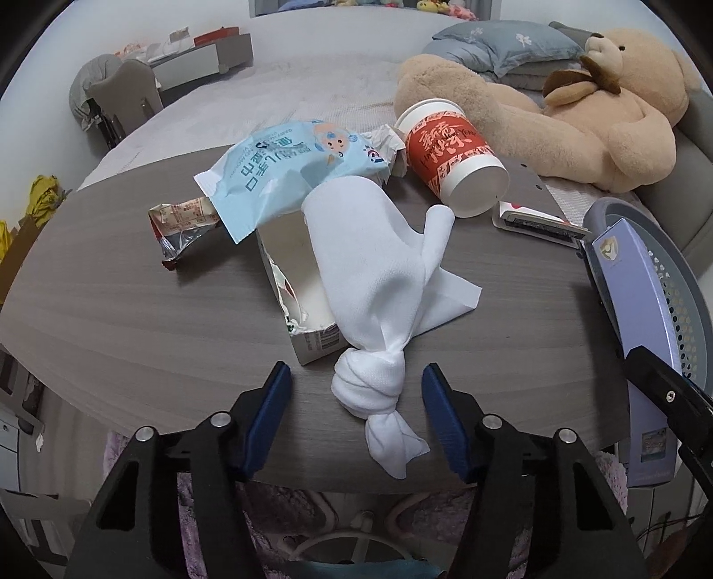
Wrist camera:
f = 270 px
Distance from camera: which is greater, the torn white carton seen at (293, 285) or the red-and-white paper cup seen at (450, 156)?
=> the red-and-white paper cup
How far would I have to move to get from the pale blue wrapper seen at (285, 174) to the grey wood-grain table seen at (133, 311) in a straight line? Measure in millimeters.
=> 142 millimeters
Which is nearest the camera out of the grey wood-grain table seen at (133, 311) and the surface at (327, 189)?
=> the surface at (327, 189)
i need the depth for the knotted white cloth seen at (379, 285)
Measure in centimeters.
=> 9.1 centimeters
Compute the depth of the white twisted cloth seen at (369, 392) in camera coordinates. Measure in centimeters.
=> 9.4 centimeters
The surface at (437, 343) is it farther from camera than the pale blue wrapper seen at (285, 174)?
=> yes
